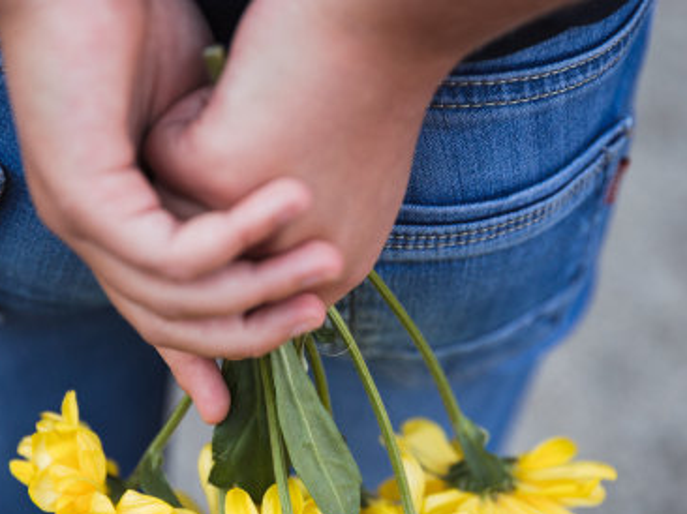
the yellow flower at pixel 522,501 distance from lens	51.8 centimeters
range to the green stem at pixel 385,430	48.7 centimeters
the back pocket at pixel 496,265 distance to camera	53.1 centimeters
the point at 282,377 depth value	48.4 centimeters
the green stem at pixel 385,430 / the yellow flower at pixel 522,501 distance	6.3 centimeters
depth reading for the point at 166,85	45.3 centimeters
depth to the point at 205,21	46.3 centimeters
